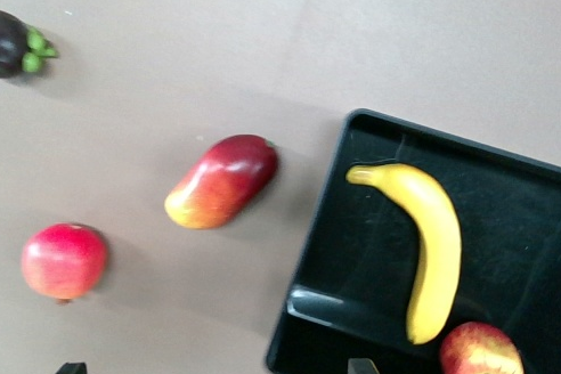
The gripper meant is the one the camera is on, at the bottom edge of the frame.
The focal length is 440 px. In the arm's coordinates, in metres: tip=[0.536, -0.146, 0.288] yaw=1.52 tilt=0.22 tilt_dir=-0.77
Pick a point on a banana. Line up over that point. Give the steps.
Banana: at (413, 189)
Going straight down, the gripper lands at: (282, 190)
Gap right in the image ≈ 0.121 m
Gap up in the image ≈ 0.011 m
Image right, in the arm's axes = (cos(yaw), sin(yaw)) = (cos(1.52), sin(1.52)) = (0.051, 0.999)
Image up, in the arm's axes = (-sin(yaw), cos(yaw)) = (-0.999, 0.051)
Move = gap right · image right + gap up · image up = 0.121 · (0.051, 0.999) + 0.011 · (-0.999, 0.051) = (-0.005, 0.121) m
New position = tip + move = (0.536, -0.146) + (-0.005, 0.121) = (0.531, -0.025) m
Distance to move = √((-0.005)² + 0.121²) = 0.121 m
Lined up to begin with (within 0.02 m)? 0.121 ≥ 0.02, so no
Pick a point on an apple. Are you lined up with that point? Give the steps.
Apple: at (479, 357)
Going straight down, the gripper lands at: (282, 190)
Gap right in the image ≈ 0.186 m
Gap up in the image ≈ -0.140 m
Image right, in the arm's axes = (cos(yaw), sin(yaw)) = (cos(1.52), sin(1.52)) = (0.051, 0.999)
Image up, in the arm's axes = (-sin(yaw), cos(yaw)) = (-0.999, 0.051)
Move = gap right · image right + gap up · image up = 0.186 · (0.051, 0.999) + (-0.140) · (-0.999, 0.051) = (0.149, 0.179) m
New position = tip + move = (0.536, -0.146) + (0.149, 0.179) = (0.685, 0.033) m
Distance to move = √(0.149² + 0.179²) = 0.233 m
Lined up (within 0.02 m)? 0.233 ≥ 0.02, so no
